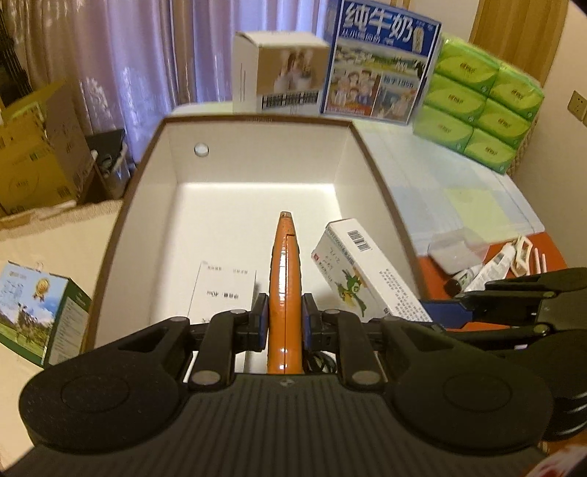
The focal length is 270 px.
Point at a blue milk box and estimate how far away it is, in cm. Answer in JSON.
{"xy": [382, 47], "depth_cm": 43.7}
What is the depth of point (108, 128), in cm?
127.5
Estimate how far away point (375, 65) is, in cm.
47.1
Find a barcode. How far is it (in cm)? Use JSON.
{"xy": [355, 236], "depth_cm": 19.1}
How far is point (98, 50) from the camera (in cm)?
90.0
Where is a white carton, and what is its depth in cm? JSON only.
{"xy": [353, 265], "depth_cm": 18.0}
